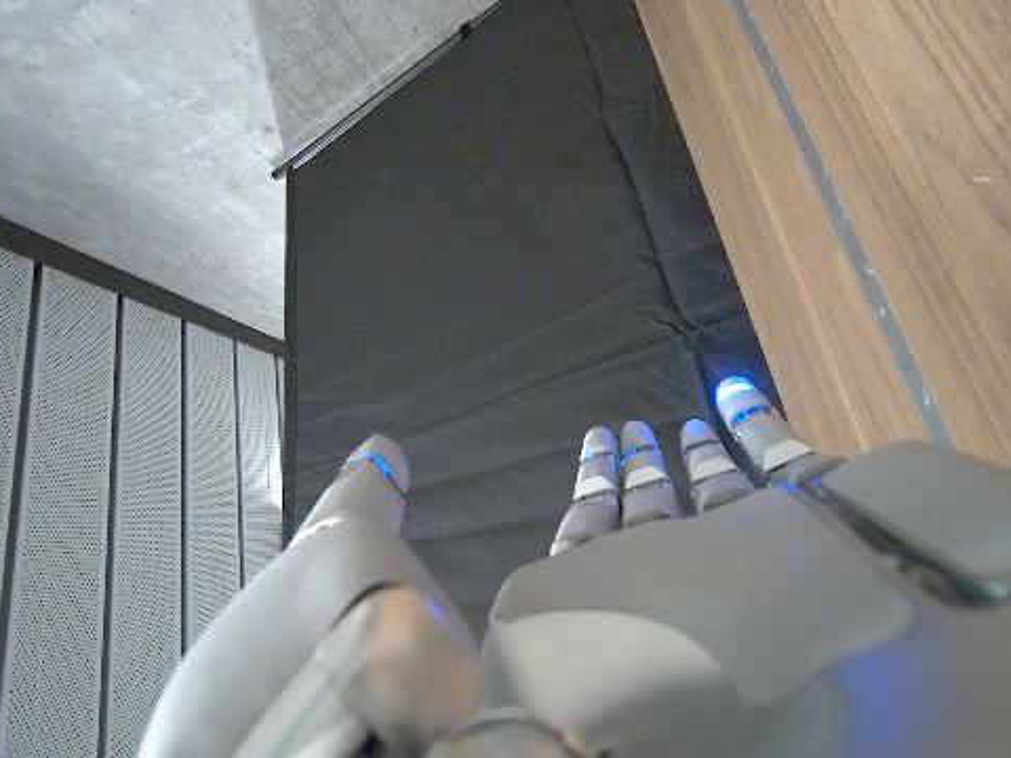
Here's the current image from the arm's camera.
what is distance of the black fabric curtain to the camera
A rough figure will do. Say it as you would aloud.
eighty-one centimetres
